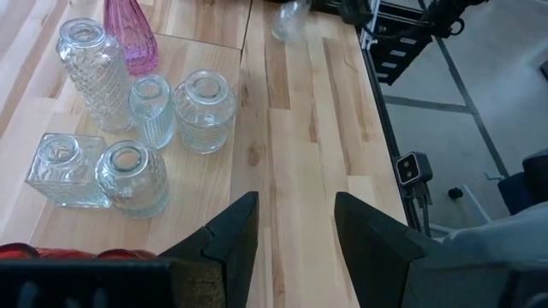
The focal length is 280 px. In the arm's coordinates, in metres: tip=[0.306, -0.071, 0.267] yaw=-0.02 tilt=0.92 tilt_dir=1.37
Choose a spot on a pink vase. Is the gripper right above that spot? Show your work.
Pink vase: at (126, 24)
Where the gripper would land: (234, 286)
Offset right in the image ≈ -0.174 m
Offset up in the image ≈ 0.286 m
Image right, in the arm's axes = (cos(yaw), sin(yaw)) = (cos(-0.02), sin(-0.02)) = (1.000, -0.020)
Image up, in the arm's axes = (-sin(yaw), cos(yaw)) = (0.020, 1.000)
Move = offset right × image right + offset up × image up = -0.174 × (1.000, -0.020) + 0.286 × (0.020, 1.000) = (-0.168, 0.289) m
Goal = tip + move = (0.306, -0.071) + (-0.168, 0.289) = (0.138, 0.218) m
Length of the move = √((-0.168)² + 0.289²) = 0.334 m
Lined up (within 0.02 m)? 0.334 ≥ 0.02, so no
